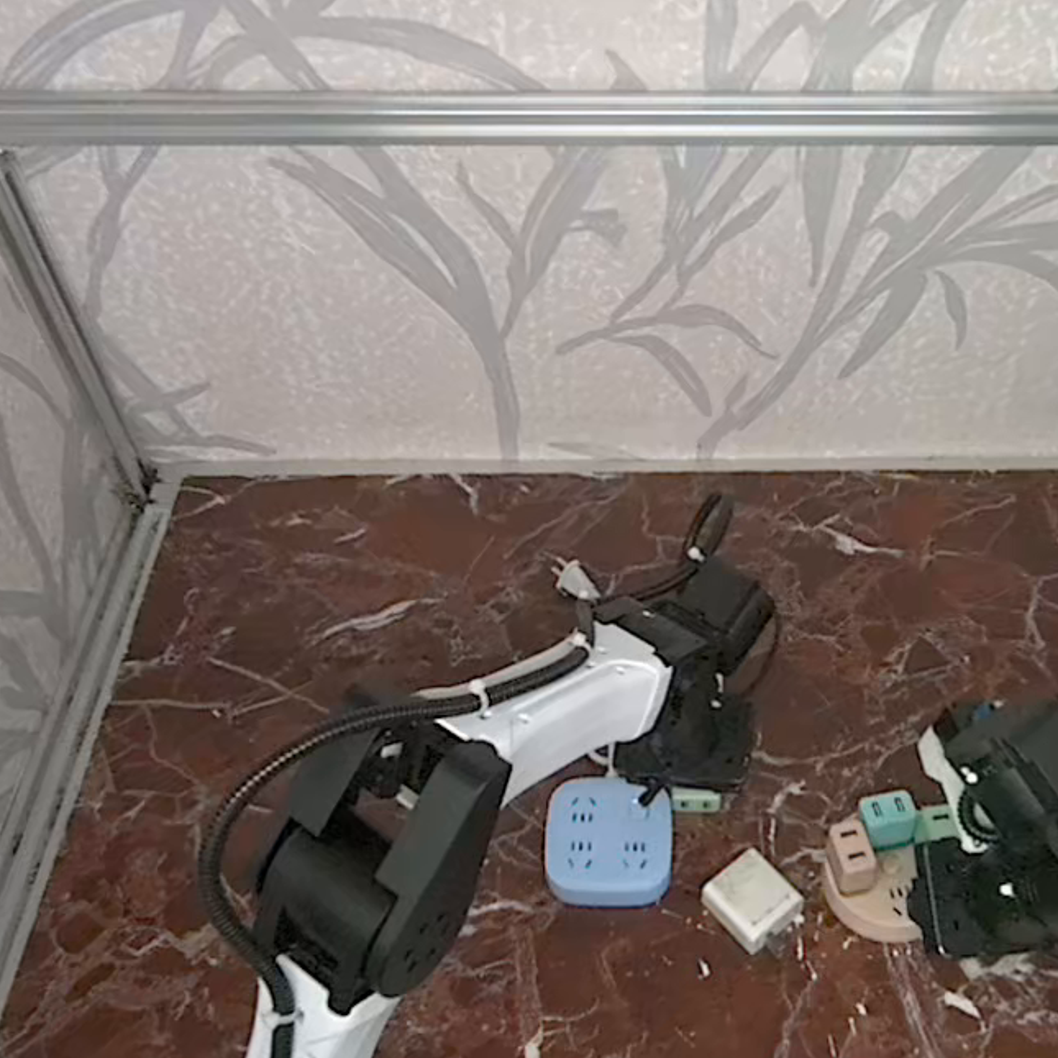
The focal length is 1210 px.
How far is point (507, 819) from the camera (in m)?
0.986
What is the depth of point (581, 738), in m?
0.664
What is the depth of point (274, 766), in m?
0.520
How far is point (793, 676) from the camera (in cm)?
108.2
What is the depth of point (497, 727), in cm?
60.2
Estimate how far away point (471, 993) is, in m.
0.899
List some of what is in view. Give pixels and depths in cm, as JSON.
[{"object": "white plug adapter", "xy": [750, 894], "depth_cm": 91.5}]
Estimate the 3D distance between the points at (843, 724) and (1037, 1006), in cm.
27.3
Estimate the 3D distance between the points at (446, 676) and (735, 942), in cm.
35.4
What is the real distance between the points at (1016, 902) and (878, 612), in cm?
50.4
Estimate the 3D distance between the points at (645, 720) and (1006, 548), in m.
0.591
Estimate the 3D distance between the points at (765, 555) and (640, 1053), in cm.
48.8
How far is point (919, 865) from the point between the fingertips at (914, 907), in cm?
10.5
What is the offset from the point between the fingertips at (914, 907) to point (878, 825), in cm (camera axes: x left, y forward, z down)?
0.2, 12.0, -2.9
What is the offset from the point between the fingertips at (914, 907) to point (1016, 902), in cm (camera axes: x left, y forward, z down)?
-2.6, -13.6, -4.0
